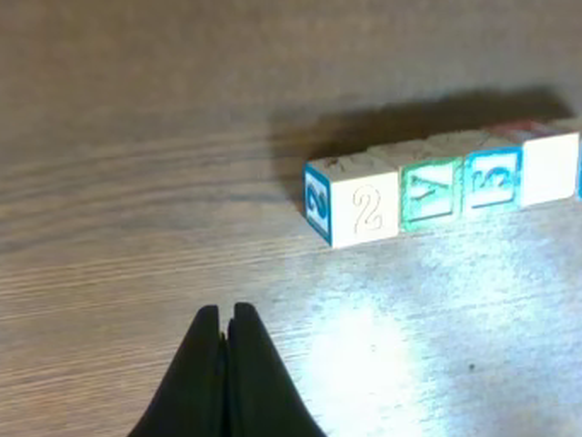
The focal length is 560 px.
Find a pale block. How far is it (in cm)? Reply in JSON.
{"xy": [354, 193], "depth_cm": 22.4}
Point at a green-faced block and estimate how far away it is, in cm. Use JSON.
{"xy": [429, 178], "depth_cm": 23.0}
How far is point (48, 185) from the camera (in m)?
0.224
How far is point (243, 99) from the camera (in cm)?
23.6
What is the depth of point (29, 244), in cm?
22.8
